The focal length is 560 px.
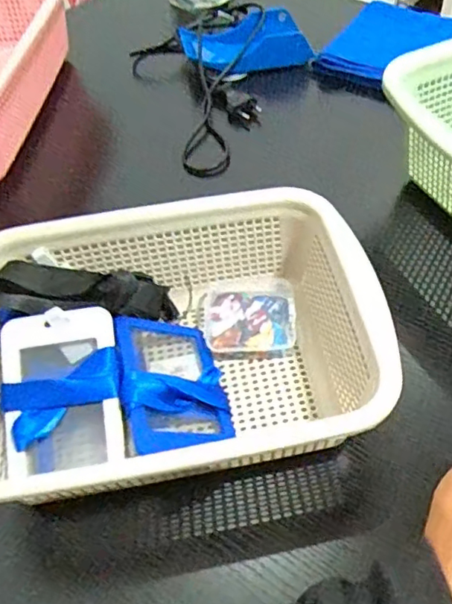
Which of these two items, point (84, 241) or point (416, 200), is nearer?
point (84, 241)

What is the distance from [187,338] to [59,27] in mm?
444

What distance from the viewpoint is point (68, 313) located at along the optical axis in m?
0.363

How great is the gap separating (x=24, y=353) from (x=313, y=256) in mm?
206

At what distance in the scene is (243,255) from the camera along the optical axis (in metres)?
0.432

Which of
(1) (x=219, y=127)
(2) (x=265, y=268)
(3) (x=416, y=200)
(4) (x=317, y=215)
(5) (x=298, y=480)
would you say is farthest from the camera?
(1) (x=219, y=127)

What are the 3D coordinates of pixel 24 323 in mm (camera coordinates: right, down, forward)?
(-125, 14, 360)

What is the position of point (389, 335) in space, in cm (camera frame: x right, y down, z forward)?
(9.4, 1.9, 31.9)

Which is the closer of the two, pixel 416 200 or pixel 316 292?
pixel 316 292

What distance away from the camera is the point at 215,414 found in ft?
1.210

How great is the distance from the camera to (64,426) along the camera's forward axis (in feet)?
1.181

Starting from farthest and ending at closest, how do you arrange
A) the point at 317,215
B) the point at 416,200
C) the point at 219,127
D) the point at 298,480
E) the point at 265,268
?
the point at 219,127, the point at 416,200, the point at 265,268, the point at 317,215, the point at 298,480

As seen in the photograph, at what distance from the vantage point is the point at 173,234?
0.413 m

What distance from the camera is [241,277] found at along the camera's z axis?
1.452 ft

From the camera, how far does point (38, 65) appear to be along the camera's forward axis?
0.612m

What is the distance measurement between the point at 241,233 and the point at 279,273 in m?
0.048

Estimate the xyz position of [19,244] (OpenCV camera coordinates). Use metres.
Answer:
(-0.142, -0.039, 0.400)

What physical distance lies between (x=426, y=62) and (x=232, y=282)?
25.0 centimetres

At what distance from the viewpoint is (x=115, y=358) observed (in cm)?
35.8

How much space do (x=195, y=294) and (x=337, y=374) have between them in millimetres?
129

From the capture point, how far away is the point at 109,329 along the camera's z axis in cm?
36.5

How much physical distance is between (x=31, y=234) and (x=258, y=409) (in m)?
0.196

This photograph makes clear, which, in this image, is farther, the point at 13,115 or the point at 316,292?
the point at 13,115
